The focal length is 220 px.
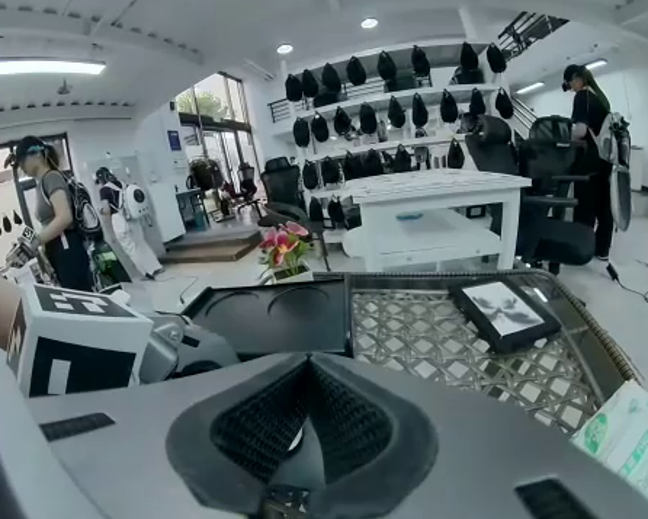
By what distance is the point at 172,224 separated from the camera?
3.623 metres

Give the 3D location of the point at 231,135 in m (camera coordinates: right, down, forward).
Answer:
(-2.913, -3.938, 6.065)

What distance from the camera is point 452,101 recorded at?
142.4 centimetres

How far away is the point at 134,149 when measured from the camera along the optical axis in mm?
3054

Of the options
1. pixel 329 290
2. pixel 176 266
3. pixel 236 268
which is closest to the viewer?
pixel 329 290

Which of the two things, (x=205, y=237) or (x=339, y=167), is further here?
(x=205, y=237)

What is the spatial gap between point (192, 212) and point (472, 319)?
5.286m

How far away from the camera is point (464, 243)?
72.5 centimetres

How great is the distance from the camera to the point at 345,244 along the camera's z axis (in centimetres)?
220.2

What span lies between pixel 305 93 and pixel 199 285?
7.371ft

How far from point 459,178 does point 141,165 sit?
486.2cm

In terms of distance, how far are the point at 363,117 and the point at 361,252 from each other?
4.047 ft

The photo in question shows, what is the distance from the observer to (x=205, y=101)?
4870 mm

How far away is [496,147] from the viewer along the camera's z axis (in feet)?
3.261

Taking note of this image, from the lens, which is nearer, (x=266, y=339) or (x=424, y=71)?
(x=266, y=339)

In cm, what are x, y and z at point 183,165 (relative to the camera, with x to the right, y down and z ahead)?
(-318.6, -214.2, 420.4)

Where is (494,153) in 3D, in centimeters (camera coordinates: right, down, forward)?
(96.5, -57.5, 99.4)

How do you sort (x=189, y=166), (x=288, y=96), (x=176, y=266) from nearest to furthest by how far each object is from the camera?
(x=288, y=96)
(x=176, y=266)
(x=189, y=166)

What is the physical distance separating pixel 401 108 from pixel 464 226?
1.315 metres

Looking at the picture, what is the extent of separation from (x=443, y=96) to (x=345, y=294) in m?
2.033

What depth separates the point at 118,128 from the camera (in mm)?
2687

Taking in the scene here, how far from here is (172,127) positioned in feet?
12.328

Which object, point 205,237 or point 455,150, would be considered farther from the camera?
point 205,237
